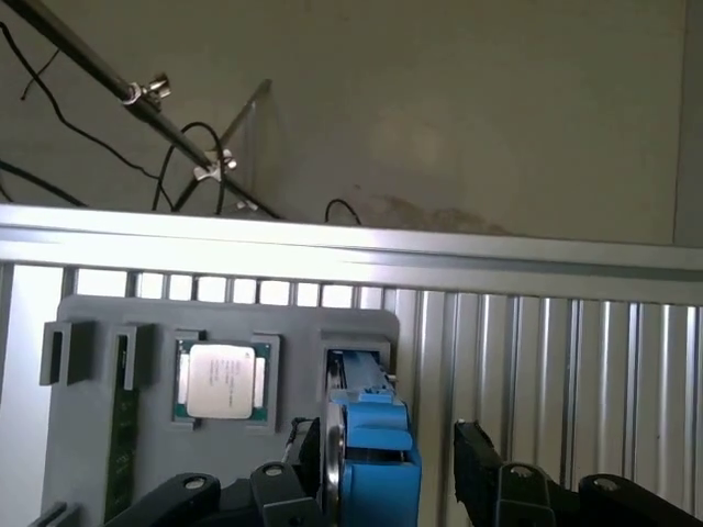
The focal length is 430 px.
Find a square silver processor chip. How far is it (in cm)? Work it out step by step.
Pixel: (221, 368)
Edges: (215, 417), (219, 343)
Apparent size = √((219 - 215)² + (417 - 343)²) = 74 px
Physical size ≈ 4.2 cm
Distance from the camera = focal length · physical size / apparent size = 430 · 4.2 / 74 = 24.4 cm
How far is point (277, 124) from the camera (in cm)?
113.6
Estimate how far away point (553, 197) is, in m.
1.16
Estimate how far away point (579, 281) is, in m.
0.28
